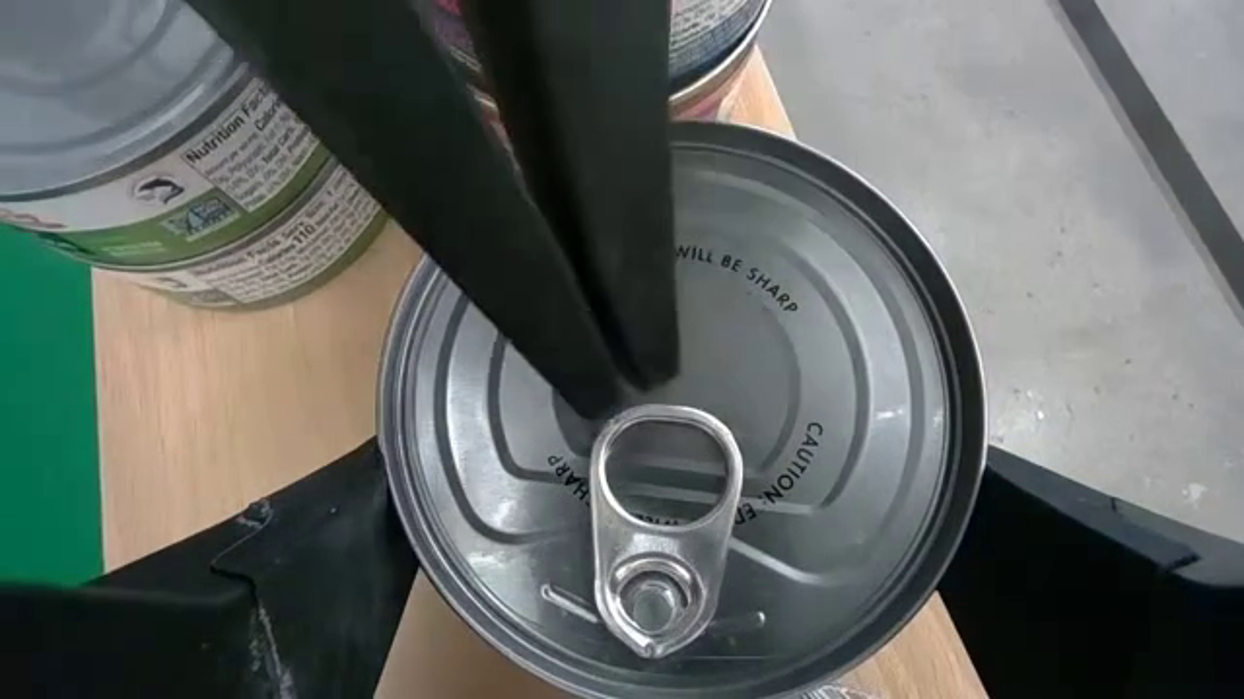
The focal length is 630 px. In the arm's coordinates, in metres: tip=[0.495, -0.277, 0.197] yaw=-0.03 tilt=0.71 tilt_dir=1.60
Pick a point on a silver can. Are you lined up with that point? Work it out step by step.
Silver can: pixel (817, 389)
Where the gripper would land, going straight down: (683, 458)
Offset right in the image ≈ 0.017 m
Offset up in the image ≈ 0.005 m
Image right, in the arm's axes = (cos(yaw), sin(yaw)) = (cos(-0.03), sin(-0.03)) = (1.000, -0.030)
Image up, in the arm's axes = (-sin(yaw), cos(yaw)) = (0.030, 1.000)
Move = offset right × image right + offset up × image up = 0.017 × (1.000, -0.030) + 0.005 × (0.030, 1.000) = (0.017, 0.004) m
Goal = tip + move = (0.495, -0.277) + (0.017, 0.004) = (0.512, -0.273) m
Distance to move = √(0.017² + 0.004²) = 0.017 m
Lined up (within 0.02 m)? 0.017 < 0.02, so yes
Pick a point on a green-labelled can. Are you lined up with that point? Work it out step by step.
Green-labelled can: pixel (214, 175)
Where the gripper would land, going straight down: (683, 458)
Offset right in the image ≈ -0.089 m
Offset up in the image ≈ 0.051 m
Image right, in the arm's axes = (cos(yaw), sin(yaw)) = (cos(-0.03), sin(-0.03)) = (1.000, -0.030)
Image up, in the arm's axes = (-sin(yaw), cos(yaw)) = (0.030, 1.000)
Move = offset right × image right + offset up × image up = -0.089 × (1.000, -0.030) + 0.051 × (0.030, 1.000) = (-0.087, 0.054) m
Goal = tip + move = (0.495, -0.277) + (-0.087, 0.054) = (0.408, -0.223) m
Distance to move = √((-0.087)² + 0.054²) = 0.102 m
Lined up (within 0.02 m)? 0.102 ≥ 0.02, so no
